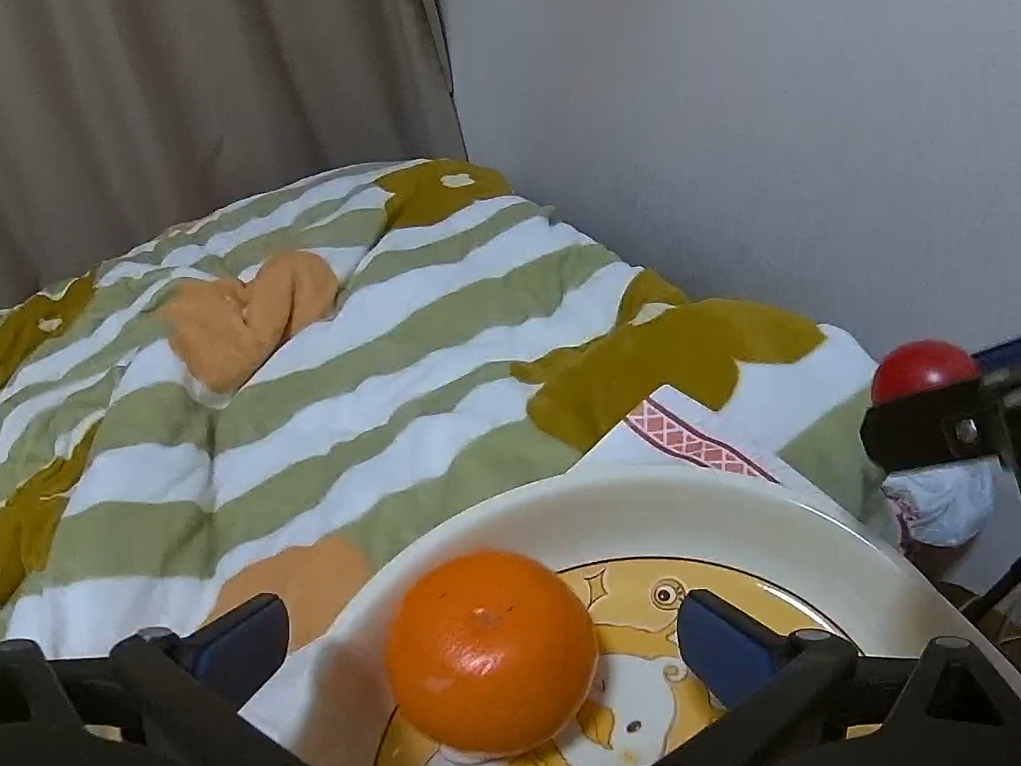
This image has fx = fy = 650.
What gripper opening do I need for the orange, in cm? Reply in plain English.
5.7 cm wide.
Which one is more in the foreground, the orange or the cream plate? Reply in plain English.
It looks like the orange is nearer.
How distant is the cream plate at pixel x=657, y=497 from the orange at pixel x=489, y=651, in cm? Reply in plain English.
Roughly 8.2 cm.
